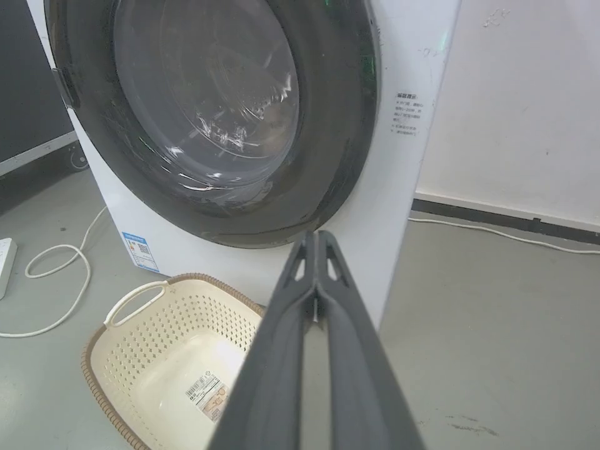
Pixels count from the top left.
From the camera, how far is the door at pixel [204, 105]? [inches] 19.3 inches
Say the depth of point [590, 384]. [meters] 0.547 meters
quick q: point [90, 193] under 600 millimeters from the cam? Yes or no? No
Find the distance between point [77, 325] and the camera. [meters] 0.678 meters
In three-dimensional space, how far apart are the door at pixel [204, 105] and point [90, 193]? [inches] 35.7 inches
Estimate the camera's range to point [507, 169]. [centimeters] 83.2 centimeters
